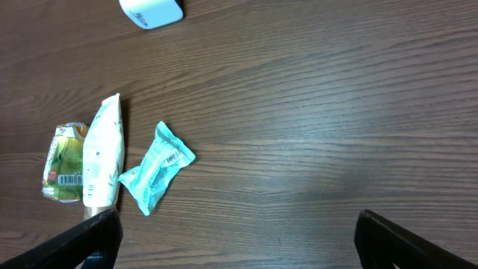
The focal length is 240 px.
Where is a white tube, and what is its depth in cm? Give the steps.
Location: (103, 146)
Edges: (83, 155), (123, 155)
Apparent size = 123 - 83 = 40 px
True size: about 6.5 cm
Depth = focal length * true size / apparent size = 240 * 6.5 / 40 = 39.0 cm
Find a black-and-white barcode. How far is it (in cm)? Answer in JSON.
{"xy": [67, 179], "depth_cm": 40.8}
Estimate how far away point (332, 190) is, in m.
0.321
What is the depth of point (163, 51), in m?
0.424
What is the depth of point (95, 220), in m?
0.080
